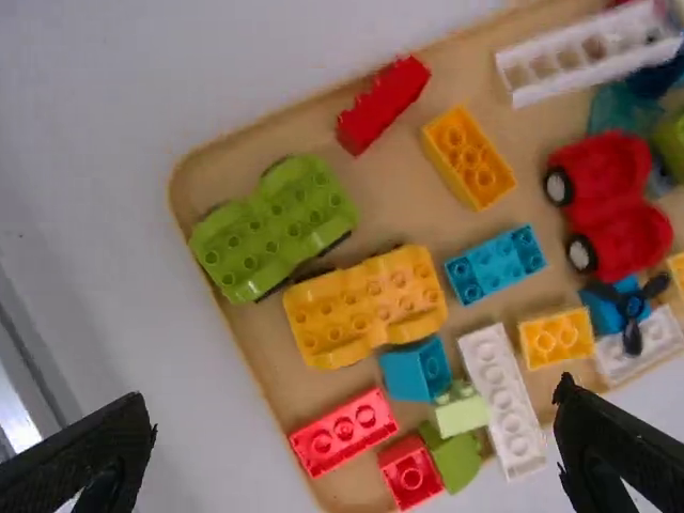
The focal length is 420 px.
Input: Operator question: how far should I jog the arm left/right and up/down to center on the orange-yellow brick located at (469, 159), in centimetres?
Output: 7.7 cm to the right / 1.2 cm up
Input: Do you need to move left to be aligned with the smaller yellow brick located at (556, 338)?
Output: no
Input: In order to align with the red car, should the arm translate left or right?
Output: right
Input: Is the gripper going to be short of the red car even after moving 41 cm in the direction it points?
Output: no
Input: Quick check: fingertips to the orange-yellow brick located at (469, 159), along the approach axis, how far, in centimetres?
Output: roughly 20.3 cm
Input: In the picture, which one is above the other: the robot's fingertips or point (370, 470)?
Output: the robot's fingertips
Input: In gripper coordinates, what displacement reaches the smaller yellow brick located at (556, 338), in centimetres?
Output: 13.3 cm to the right / 9.2 cm down / 15.0 cm forward
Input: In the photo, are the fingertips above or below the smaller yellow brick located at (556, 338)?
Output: below
